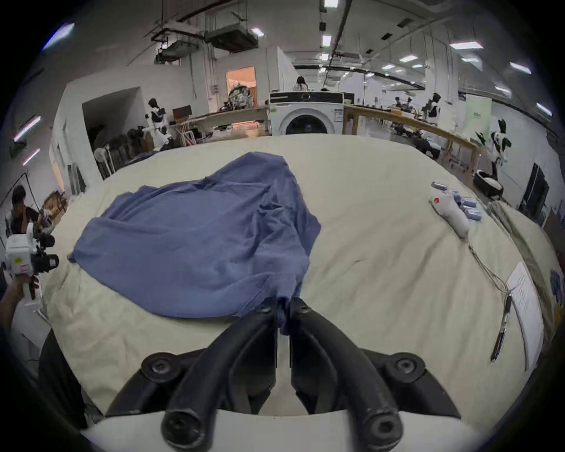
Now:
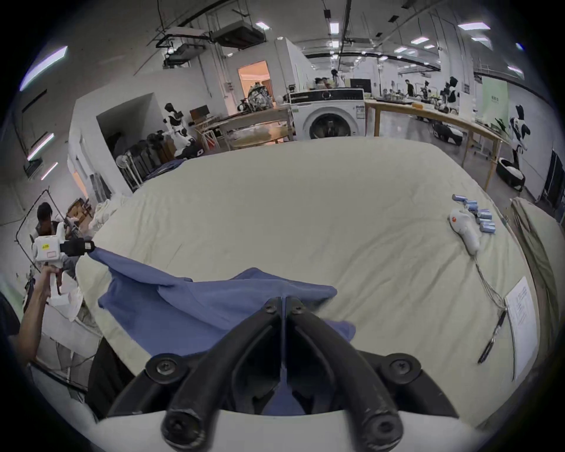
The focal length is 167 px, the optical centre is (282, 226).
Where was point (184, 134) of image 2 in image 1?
[164, 132]
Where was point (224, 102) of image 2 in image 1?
[208, 104]
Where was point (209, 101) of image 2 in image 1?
[193, 101]
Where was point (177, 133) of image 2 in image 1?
[157, 130]
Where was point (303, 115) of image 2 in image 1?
[281, 115]
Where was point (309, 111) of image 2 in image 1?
[287, 112]
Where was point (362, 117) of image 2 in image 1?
[339, 121]
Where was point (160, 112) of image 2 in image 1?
[143, 107]
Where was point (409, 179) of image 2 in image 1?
[386, 167]
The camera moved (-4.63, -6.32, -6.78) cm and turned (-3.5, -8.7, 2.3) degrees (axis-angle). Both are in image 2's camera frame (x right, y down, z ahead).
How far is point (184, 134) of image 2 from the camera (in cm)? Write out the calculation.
In image 1: (164, 132)
Lens distortion: too large to triangulate
Estimated depth ~ 306.5 cm
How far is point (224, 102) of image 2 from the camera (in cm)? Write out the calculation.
In image 1: (208, 104)
Lens distortion: too large to triangulate
Estimated depth ~ 452.6 cm
